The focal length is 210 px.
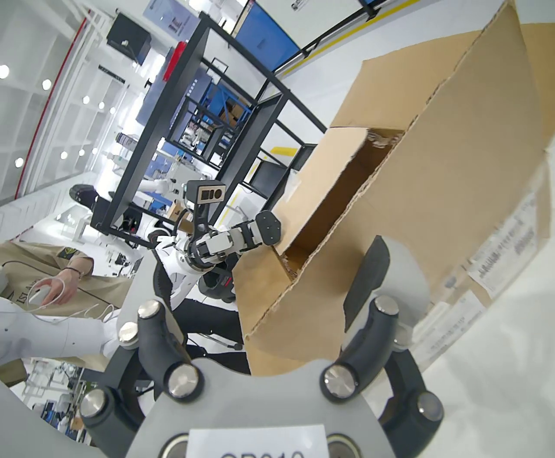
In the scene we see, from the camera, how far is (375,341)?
66 mm

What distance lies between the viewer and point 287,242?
13.73 inches

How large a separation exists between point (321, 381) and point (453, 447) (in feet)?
1.055

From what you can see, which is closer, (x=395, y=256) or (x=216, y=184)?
(x=395, y=256)

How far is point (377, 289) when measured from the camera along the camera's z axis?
77mm

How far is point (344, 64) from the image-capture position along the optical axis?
1968 mm

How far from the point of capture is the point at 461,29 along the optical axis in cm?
105.4

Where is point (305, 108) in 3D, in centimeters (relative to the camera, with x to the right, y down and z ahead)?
(15.0, -49.7, 80.4)

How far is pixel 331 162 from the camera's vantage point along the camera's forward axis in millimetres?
334

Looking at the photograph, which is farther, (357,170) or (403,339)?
(357,170)

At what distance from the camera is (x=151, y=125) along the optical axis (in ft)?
2.145

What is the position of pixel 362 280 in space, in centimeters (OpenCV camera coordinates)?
(4.2, 2.1, 9.2)

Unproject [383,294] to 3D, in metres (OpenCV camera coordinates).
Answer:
(0.043, 0.022, 0.076)

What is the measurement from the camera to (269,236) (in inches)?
14.09

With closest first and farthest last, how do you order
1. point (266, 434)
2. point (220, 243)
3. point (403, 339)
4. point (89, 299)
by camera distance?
point (266, 434)
point (403, 339)
point (220, 243)
point (89, 299)

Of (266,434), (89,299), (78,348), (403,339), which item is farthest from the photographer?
(89,299)

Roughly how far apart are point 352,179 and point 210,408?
41.6 cm

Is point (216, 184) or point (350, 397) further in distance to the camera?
point (216, 184)

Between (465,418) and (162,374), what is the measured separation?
34.6 cm

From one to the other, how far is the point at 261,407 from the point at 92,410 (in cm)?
5.2

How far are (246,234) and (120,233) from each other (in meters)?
0.621

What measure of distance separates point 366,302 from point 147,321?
3.18 inches

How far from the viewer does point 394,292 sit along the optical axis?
7.6cm
